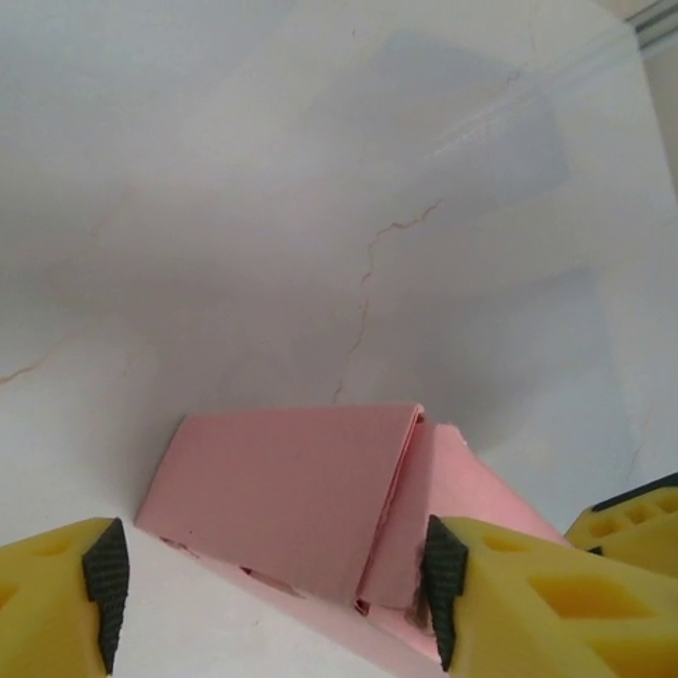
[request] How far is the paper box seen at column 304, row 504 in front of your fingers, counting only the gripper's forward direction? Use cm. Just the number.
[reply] 2.3
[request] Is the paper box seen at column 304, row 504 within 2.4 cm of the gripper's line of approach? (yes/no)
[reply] yes
